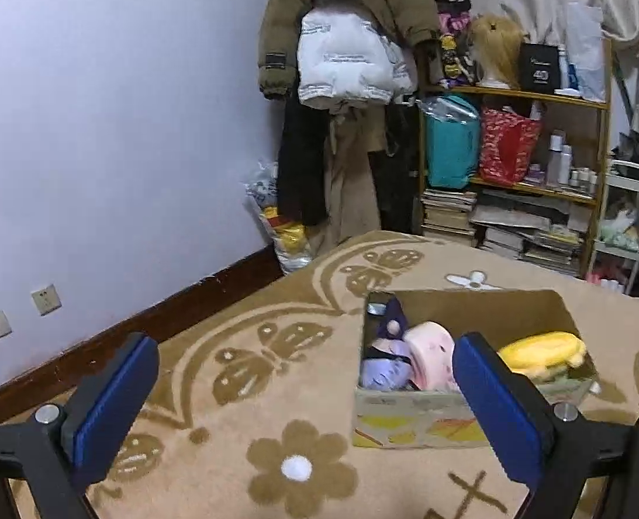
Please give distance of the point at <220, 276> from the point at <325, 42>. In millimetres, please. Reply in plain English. The distance separating the point at <220, 276> and the point at <325, 42> is roughly 972mm.
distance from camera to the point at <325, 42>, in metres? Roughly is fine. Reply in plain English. In this image, the depth of the point at <325, 42> is roughly 0.92m.
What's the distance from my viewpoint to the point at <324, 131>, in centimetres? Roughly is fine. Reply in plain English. From where the picture was taken, the point at <324, 131> is about 122cm away.
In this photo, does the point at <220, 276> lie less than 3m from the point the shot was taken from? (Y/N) Y.
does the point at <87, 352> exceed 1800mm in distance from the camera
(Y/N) N.
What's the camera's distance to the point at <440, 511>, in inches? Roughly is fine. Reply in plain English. In camera coordinates, the point at <440, 511> has a depth of 11in.
